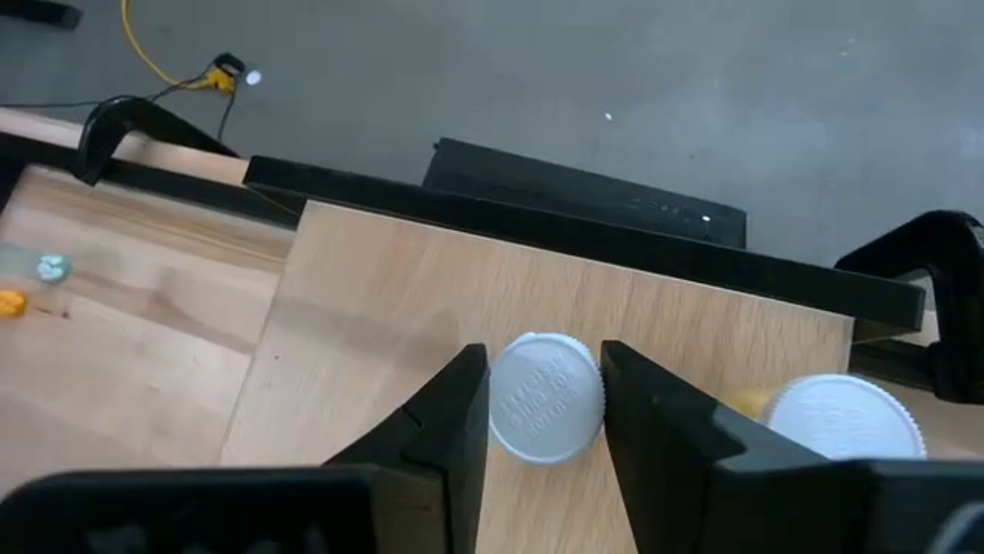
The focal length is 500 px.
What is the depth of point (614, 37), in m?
1.26
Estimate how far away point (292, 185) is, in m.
0.16
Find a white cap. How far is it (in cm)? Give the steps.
Pixel: (545, 377)
Edges: (546, 334), (546, 463)
Size in pixels = 463 - 334 = 129 px
Real size ~ 2.5 cm
Distance from the camera = focal length * real size / size in pixels = 500 * 2.5 / 129 = 9.7 cm
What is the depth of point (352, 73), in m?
1.42
